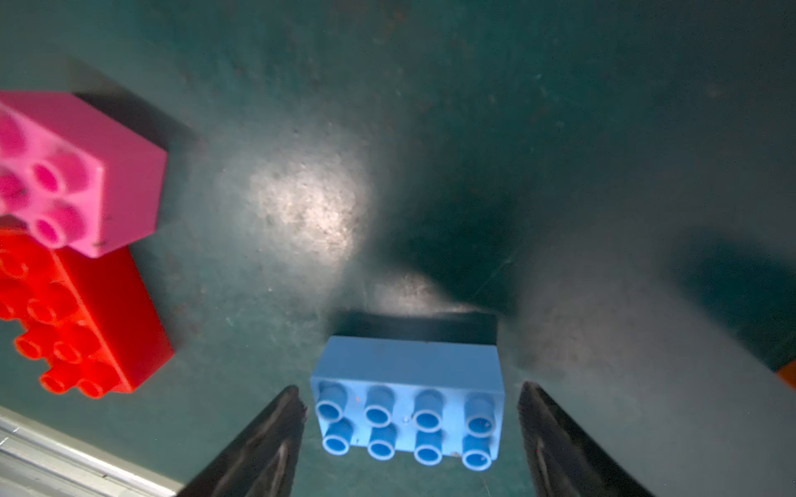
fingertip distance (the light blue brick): 1 centimeter
